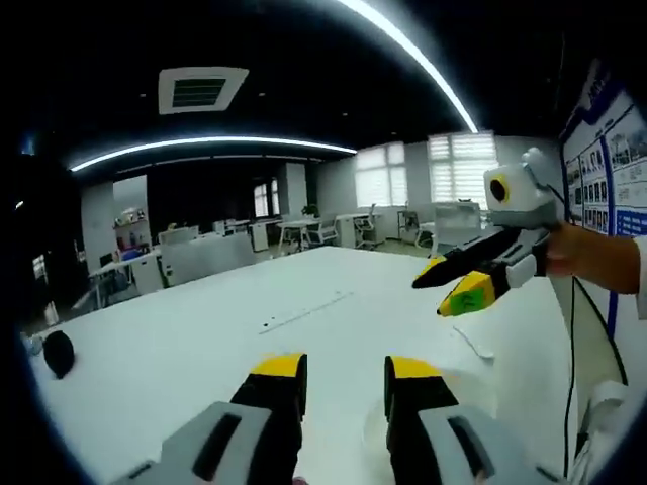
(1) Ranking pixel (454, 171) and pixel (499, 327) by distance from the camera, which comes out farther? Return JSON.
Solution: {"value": "pixel (454, 171)"}
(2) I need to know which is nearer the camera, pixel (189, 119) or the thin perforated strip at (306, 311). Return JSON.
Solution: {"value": "thin perforated strip at (306, 311)"}
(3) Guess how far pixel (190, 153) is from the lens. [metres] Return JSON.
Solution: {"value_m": 3.3}
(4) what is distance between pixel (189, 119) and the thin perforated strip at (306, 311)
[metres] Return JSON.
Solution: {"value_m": 3.3}
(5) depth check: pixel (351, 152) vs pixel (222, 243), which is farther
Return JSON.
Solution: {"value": "pixel (351, 152)"}
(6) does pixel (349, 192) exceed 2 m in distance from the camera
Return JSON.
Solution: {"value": true}
